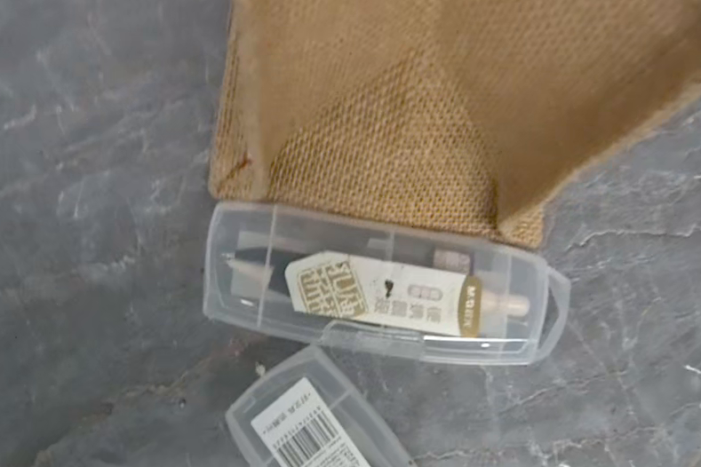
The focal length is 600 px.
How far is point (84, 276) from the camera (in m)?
0.221
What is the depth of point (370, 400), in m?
0.229
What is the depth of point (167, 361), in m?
0.220
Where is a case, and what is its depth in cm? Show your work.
Location: (258, 234)
Opposite edges: (206, 260), (564, 319)
Span in the image = √((564 - 206)² + (319 - 260)²) = 363 px
Physical span ≈ 13.9 cm
Distance from the camera = focal length × physical span / span in the image = 600 × 13.9 / 363 = 23.0 cm
